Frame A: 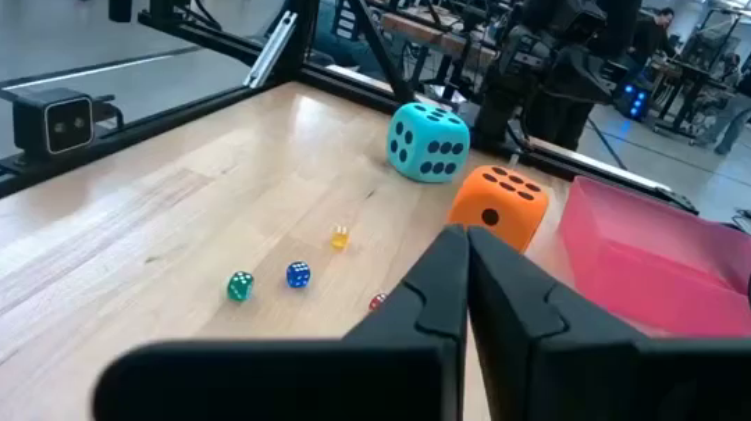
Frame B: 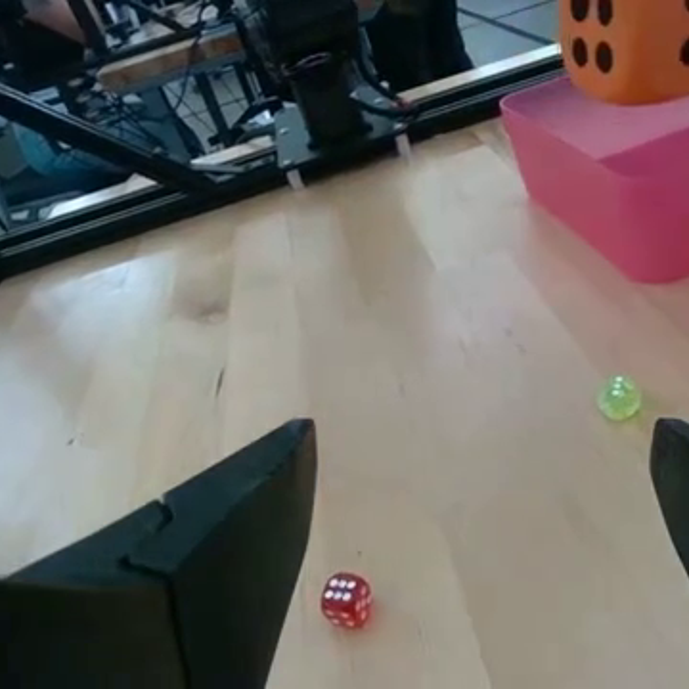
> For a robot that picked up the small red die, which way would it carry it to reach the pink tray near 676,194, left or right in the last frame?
right
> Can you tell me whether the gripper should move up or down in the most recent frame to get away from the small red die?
up
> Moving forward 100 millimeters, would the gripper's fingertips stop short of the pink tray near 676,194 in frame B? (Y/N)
Y
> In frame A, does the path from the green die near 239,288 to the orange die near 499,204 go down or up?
up
